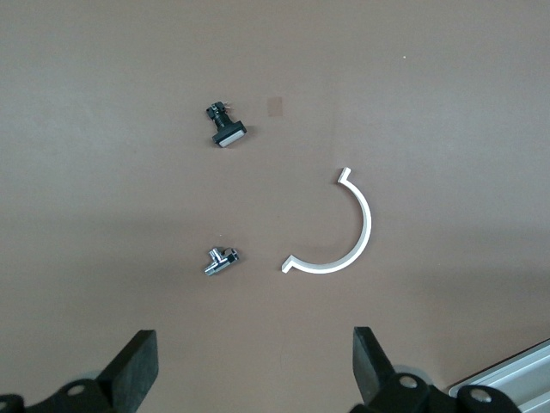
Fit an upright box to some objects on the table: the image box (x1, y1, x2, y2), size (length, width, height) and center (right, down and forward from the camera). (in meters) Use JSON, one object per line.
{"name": "silver metal tee connector", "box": [205, 248, 239, 276], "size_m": [0.061, 0.036, 0.017], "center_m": [-0.091, 0.084, 0.544]}

